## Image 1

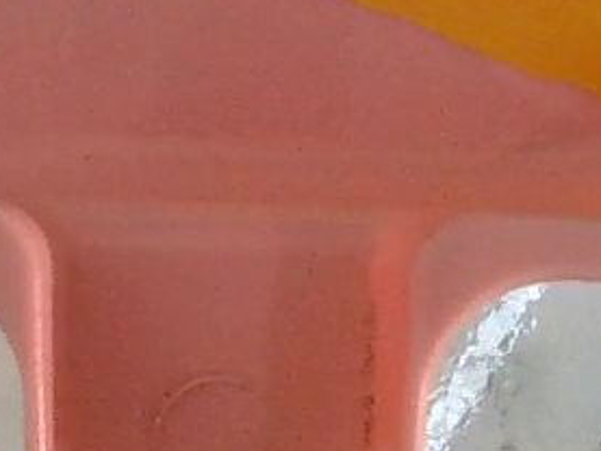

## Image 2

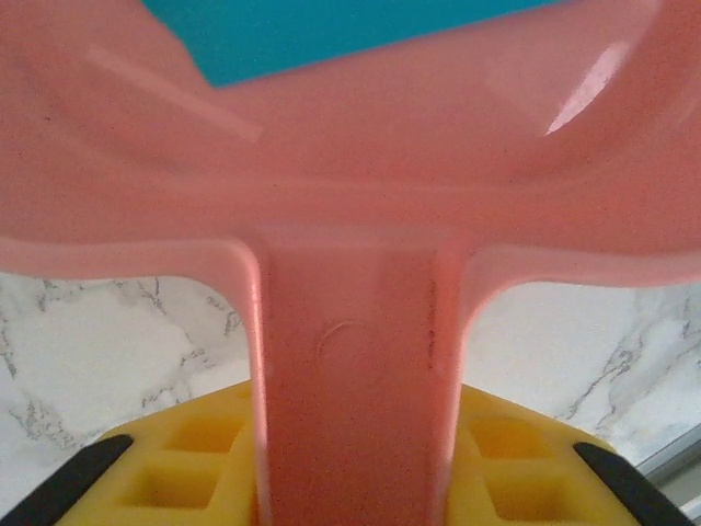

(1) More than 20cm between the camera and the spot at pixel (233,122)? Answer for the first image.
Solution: no
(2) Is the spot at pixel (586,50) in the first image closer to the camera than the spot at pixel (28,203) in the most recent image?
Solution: no
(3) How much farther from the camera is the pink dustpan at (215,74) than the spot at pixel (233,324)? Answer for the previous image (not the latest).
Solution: 3.1cm
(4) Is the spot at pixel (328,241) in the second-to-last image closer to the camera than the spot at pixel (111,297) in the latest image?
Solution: yes
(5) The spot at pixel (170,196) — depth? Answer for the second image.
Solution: 7.0cm
